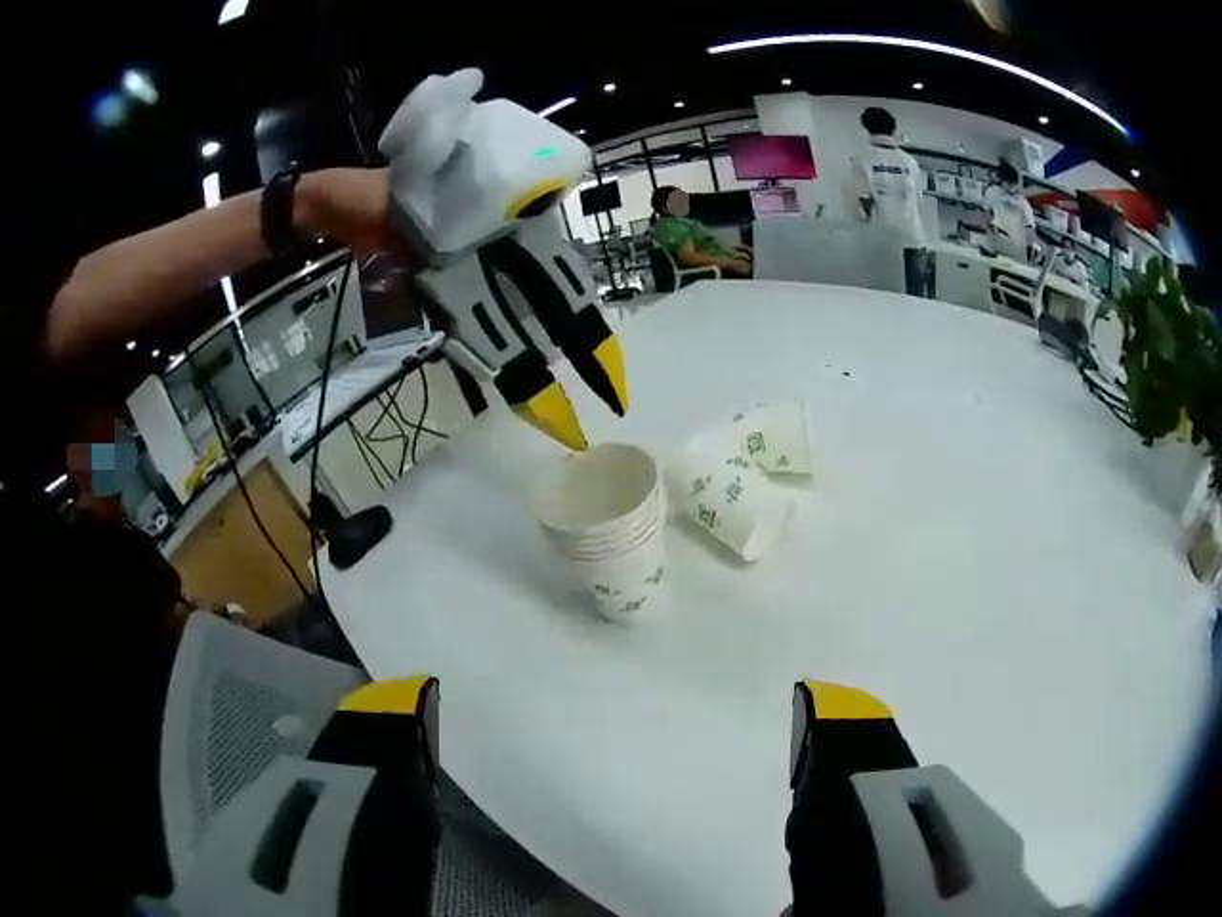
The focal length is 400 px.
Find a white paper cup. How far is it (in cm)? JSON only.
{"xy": [715, 486], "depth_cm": 27.6}
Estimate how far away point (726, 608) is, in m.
0.259
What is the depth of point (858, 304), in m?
0.697
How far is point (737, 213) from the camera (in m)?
3.538
